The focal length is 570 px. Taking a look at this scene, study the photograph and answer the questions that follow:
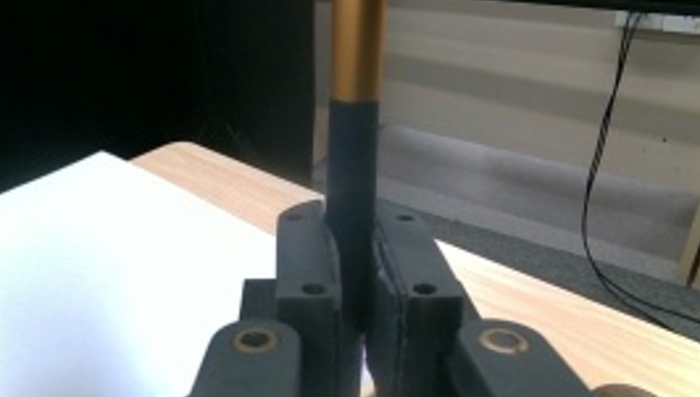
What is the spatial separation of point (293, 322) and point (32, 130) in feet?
3.176

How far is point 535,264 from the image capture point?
4.955 feet

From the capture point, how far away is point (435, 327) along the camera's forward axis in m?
0.078

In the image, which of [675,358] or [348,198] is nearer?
[348,198]

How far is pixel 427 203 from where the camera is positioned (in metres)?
1.847

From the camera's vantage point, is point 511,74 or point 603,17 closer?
point 603,17

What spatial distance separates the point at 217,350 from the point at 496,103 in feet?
4.875

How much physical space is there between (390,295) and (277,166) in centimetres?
134.3

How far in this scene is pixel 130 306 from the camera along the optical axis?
0.384 m

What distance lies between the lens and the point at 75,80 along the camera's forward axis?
36.64 inches

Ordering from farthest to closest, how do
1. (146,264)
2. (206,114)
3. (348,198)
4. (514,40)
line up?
(514,40), (206,114), (146,264), (348,198)

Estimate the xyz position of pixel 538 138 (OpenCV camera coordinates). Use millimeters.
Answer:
(455, -147, 1453)

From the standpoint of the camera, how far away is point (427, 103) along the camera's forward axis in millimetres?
1599

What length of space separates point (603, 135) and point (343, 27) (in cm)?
137.9

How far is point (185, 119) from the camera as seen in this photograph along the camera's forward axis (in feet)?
3.801

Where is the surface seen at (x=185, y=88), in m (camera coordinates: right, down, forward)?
(-0.336, -0.224, 1.138)

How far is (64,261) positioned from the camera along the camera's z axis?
0.431 m

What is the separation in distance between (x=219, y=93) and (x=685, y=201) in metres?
1.097

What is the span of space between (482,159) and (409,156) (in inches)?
10.50

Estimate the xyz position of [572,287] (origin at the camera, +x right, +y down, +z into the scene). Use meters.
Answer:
(0.529, 0.216, 1.422)

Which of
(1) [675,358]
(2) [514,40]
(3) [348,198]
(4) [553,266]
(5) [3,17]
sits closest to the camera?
(3) [348,198]

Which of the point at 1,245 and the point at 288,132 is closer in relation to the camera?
the point at 1,245

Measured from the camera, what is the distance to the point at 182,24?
1.091m
